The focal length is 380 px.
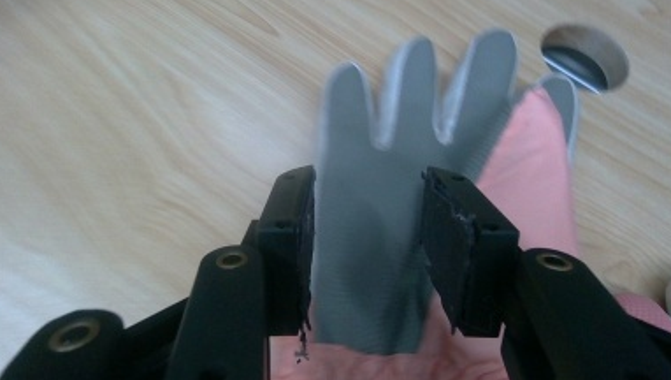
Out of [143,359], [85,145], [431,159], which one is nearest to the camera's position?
[143,359]

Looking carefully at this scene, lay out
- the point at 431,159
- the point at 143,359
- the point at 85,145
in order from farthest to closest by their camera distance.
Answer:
the point at 85,145 → the point at 431,159 → the point at 143,359

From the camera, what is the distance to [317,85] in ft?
0.649

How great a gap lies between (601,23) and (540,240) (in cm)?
16.1

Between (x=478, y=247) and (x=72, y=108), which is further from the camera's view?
(x=72, y=108)

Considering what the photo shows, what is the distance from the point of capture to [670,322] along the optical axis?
13.4cm

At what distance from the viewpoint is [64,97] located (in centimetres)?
18.6

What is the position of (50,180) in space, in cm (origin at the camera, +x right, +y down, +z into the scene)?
(-12.9, -0.4, 16.9)

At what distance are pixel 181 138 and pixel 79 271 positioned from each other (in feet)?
0.234

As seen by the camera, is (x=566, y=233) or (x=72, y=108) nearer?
(x=566, y=233)

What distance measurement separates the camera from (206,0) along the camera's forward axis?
216mm

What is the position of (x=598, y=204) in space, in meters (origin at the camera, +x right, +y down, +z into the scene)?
(0.124, 0.007, 0.181)

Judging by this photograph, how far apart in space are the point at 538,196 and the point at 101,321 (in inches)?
6.15

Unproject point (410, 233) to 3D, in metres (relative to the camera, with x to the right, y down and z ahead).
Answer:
(0.024, 0.014, 0.123)

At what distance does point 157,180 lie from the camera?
0.566 feet

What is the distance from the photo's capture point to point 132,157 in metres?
0.176

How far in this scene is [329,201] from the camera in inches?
5.04

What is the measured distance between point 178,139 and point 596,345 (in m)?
0.176

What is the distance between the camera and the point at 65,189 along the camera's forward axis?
0.168 meters

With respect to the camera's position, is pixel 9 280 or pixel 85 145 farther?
pixel 85 145

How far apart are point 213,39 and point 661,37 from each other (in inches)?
10.24

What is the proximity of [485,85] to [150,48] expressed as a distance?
17.1 centimetres

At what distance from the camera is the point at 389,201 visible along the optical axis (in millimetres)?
128
